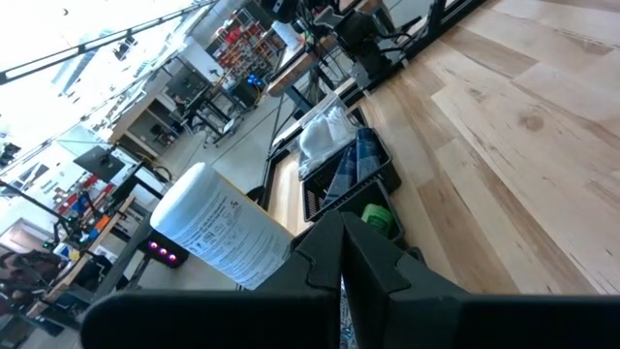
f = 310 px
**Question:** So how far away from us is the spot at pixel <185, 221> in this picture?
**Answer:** around 0.38 meters

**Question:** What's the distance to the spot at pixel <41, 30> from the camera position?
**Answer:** around 4.37 meters

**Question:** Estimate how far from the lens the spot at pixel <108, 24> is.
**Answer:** around 4.85 meters

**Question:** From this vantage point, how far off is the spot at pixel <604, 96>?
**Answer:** around 0.32 meters

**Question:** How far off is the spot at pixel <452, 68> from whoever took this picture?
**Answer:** around 0.56 meters

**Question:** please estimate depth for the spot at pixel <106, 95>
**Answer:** around 5.11 meters

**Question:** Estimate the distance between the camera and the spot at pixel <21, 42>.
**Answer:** around 4.24 meters

